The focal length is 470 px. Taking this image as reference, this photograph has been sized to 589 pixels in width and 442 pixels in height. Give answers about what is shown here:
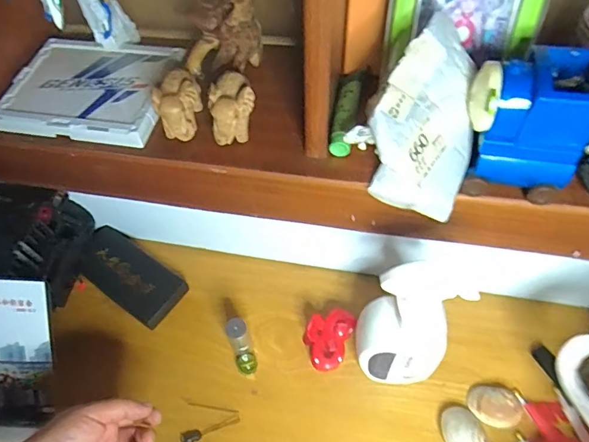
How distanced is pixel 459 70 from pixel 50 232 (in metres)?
0.49

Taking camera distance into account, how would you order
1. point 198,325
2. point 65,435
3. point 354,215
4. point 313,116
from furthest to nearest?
point 198,325 → point 354,215 → point 313,116 → point 65,435

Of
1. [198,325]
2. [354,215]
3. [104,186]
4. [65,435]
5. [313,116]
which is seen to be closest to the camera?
[65,435]

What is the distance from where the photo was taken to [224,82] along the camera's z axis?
46.4 cm

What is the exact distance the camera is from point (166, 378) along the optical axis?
1.924 feet

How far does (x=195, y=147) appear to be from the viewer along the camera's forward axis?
0.52 metres

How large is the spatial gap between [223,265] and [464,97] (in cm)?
37.8

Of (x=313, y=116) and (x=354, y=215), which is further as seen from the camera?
(x=354, y=215)

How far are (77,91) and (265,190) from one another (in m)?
0.26

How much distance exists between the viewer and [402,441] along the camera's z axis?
1.716 feet

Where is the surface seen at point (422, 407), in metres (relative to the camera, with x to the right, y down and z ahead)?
(0.144, 0.212, 0.543)

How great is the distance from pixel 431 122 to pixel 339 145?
0.09m

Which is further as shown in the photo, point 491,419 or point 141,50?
point 141,50

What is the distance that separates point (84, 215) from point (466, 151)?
18.82 inches

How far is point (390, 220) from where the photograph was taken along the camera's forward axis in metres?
0.50

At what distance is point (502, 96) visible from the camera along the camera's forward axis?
0.38 meters

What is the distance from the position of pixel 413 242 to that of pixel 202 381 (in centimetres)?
30.7

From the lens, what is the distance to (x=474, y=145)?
426mm

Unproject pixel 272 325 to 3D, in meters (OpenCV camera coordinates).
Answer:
(-0.030, 0.136, 0.608)

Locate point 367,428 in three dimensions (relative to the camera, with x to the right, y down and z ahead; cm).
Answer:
(8.1, 23.4, 53.5)

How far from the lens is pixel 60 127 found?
0.51 metres

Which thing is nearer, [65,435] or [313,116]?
[65,435]

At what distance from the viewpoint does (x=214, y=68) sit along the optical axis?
0.53m
